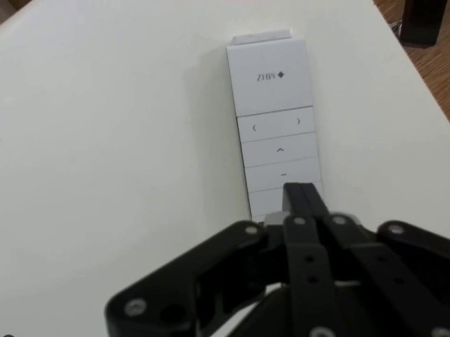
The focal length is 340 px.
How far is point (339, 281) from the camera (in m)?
0.103
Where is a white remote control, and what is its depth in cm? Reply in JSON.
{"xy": [275, 141], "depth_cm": 18.5}
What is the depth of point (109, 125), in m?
0.193
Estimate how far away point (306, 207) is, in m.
0.141
